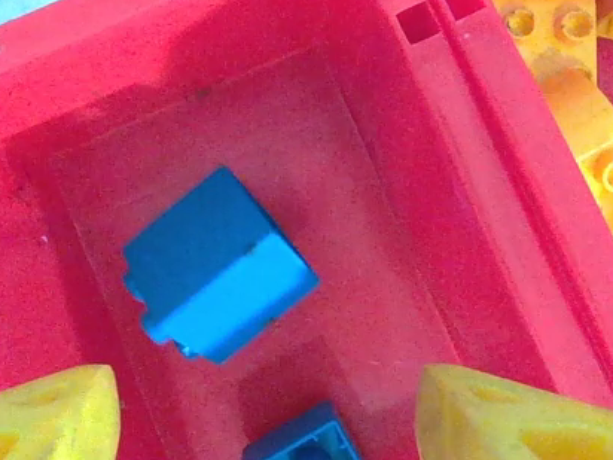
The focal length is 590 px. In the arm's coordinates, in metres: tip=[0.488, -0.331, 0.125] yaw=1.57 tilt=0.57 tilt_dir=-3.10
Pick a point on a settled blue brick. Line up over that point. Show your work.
Settled blue brick: at (214, 270)
Going straight down, the gripper lands at: (270, 333)
Offset right in the image ≈ -0.013 m
Offset up in the image ≈ 0.017 m
Image right, in the arm's axes = (cos(yaw), sin(yaw)) = (cos(1.57), sin(1.57)) = (0.001, 1.000)
Image up, in the arm's axes = (-sin(yaw), cos(yaw)) = (-1.000, 0.001)
Move = offset right · image right + offset up · image up = -0.013 · (0.001, 1.000) + 0.017 · (-1.000, 0.001) = (-0.017, -0.013) m
Goal = tip + move = (0.488, -0.331) + (-0.017, -0.013) = (0.471, -0.344) m
Length of the move = √((-0.017)² + (-0.013)²) = 0.021 m
Lined up before moving (within 0.02 m)? 0.021 ≥ 0.02, so no
